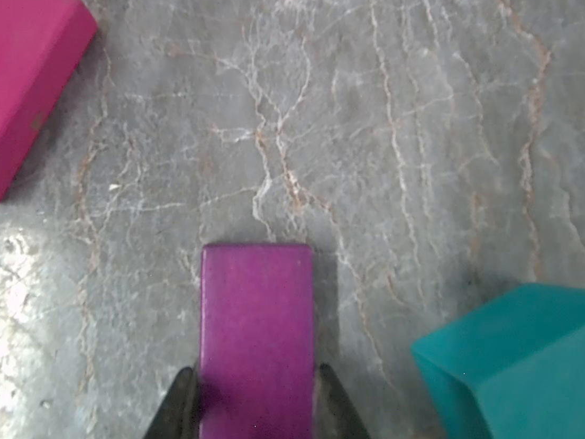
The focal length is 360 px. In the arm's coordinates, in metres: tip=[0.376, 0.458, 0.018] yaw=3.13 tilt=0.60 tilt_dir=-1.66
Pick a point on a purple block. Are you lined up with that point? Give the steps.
Purple block: pixel (256, 299)
Going straight down, the gripper lands at: (256, 384)
Gap right in the image ≈ -0.001 m
Gap up in the image ≈ 0.022 m
Image right, in the arm's axes = (cos(yaw), sin(yaw)) = (cos(3.13), sin(3.13)) = (-1.000, 0.012)
Image up, in the arm's axes = (-sin(yaw), cos(yaw)) = (-0.012, -1.000)
Move = gap right × image right + gap up × image up = -0.001 × (-1.000, 0.012) + 0.022 × (-0.012, -1.000) = (0.001, -0.022) m
New position = tip + move = (0.376, 0.458) + (0.001, -0.022) = (0.377, 0.436) m
Distance to move = √(0.001² + (-0.022)²) = 0.022 m
Lined up (within 0.02 m)? 0.022 ≥ 0.02, so no
